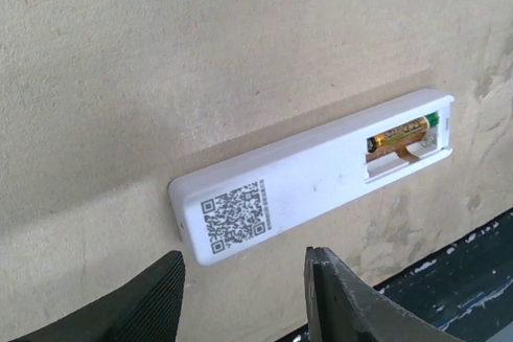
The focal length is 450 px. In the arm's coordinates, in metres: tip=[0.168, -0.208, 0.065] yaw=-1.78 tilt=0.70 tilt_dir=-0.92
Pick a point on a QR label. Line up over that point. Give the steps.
QR label: pixel (235, 211)
Going straight down, the gripper lands at: (208, 213)
Offset right in the picture: about 0.012 m
Offset up in the picture: about -0.002 m
Picture right, in the arm's axes = (cos(yaw), sin(yaw)) = (cos(-1.78), sin(-1.78)) = (-0.208, -0.978)
Picture up, in the arm's axes = (-sin(yaw), cos(yaw)) = (0.978, -0.208)
Move = offset right * picture right + offset up * picture up = 0.012 * (-0.208, -0.978) + (-0.002) * (0.978, -0.208) = (-0.004, -0.011) m
Goal = tip + move = (0.168, -0.208) + (-0.004, -0.011) = (0.164, -0.219) m
Distance to move = sqrt((-0.004)^2 + (-0.011)^2) = 0.012 m
Lined up already (within 0.02 m)? 0.012 < 0.02, so yes
